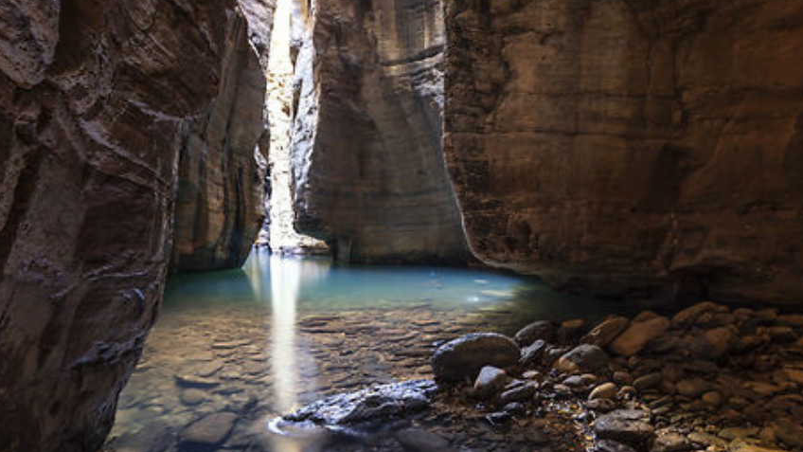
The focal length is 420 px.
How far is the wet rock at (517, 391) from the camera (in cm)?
357.0
